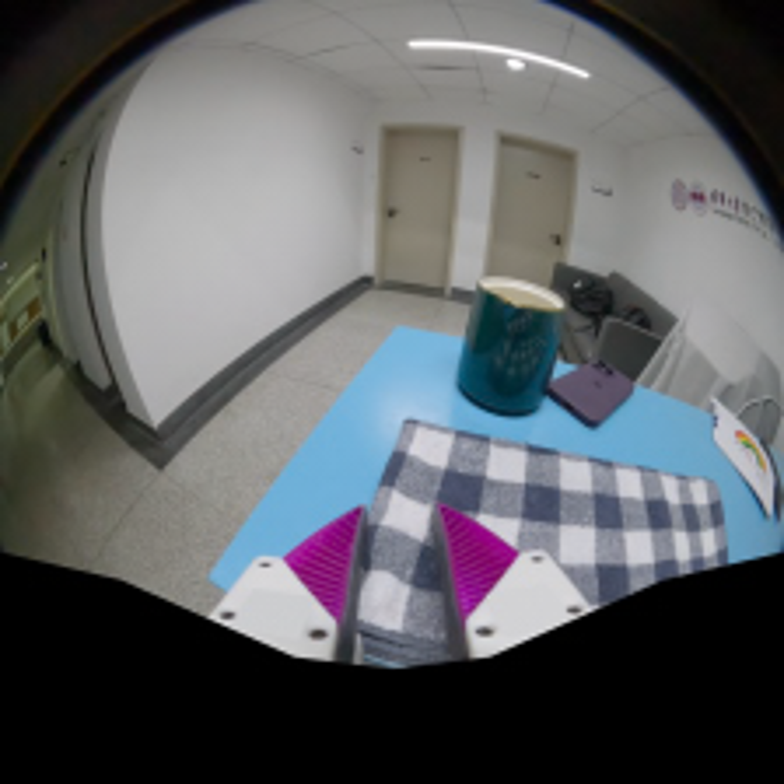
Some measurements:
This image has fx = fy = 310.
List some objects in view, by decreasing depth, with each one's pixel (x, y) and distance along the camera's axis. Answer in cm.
beige door: [418, 190], 306.8 cm
beige door: [533, 183], 259.9 cm
black bag: [593, 299], 216.5 cm
black bag: [631, 313], 178.4 cm
dark purple pouch: [593, 390], 33.3 cm
teal ceramic mug: [509, 351], 26.8 cm
checkered cloth: [614, 530], 16.8 cm

